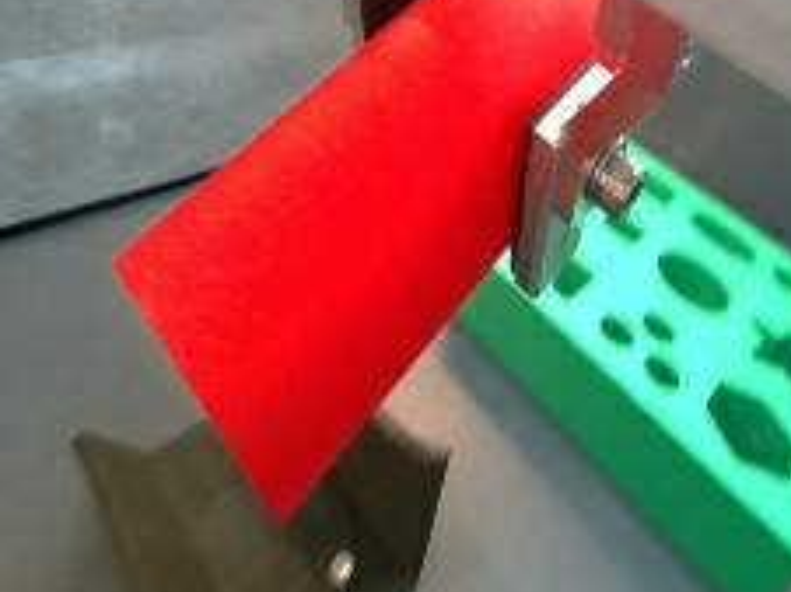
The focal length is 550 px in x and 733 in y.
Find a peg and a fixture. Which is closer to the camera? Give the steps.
Peg: at (334, 257), depth: about 10.9 cm
Fixture: at (264, 555), depth: about 24.9 cm
Depths: 10.9 < 24.9
Answer: peg
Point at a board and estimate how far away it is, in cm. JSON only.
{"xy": [719, 327], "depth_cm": 35.5}
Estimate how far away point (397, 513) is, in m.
0.249
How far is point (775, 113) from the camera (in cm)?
49.1
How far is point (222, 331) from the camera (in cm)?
10.1
